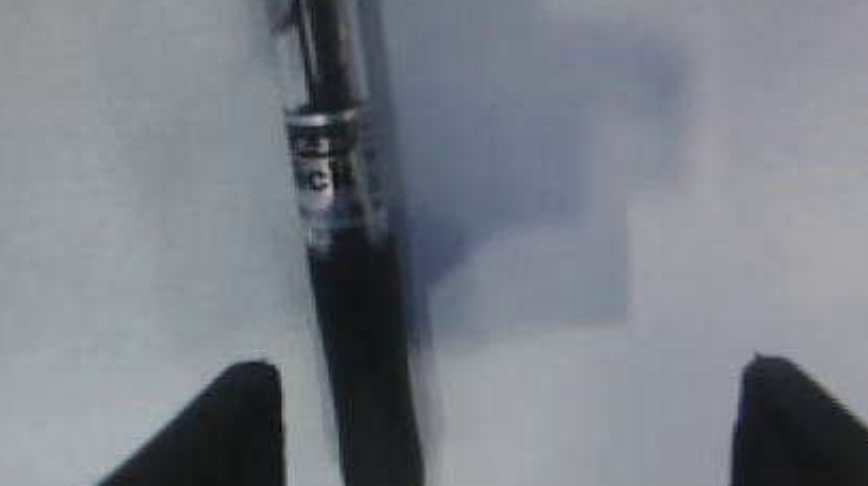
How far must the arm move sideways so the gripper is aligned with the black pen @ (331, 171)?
Measured left/right from the fingertips, the black pen @ (331, 171) sits 2.3 cm left.
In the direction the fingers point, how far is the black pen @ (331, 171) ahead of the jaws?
Measured along the approach axis, the fingertips are short of the black pen @ (331, 171) by 2.3 cm.
